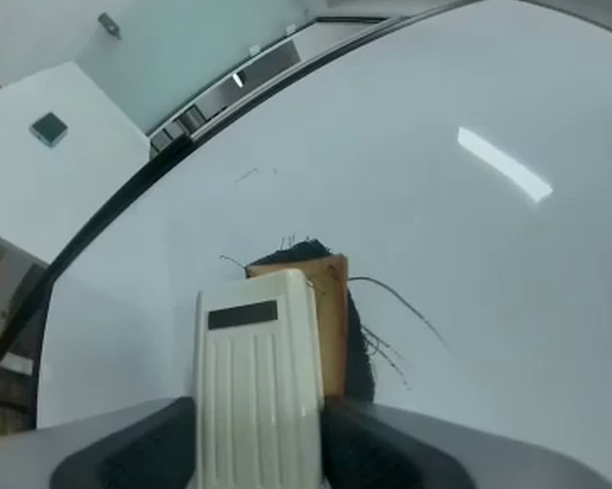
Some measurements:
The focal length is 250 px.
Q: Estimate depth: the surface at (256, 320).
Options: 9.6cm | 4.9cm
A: 9.6cm
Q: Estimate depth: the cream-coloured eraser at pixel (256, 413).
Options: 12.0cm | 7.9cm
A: 7.9cm
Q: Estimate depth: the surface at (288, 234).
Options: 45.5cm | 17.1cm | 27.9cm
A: 17.1cm
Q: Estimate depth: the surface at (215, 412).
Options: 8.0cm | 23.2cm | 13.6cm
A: 8.0cm
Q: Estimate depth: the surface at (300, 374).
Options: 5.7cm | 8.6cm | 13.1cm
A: 8.6cm
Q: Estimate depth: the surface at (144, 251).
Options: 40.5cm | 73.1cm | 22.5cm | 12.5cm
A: 22.5cm
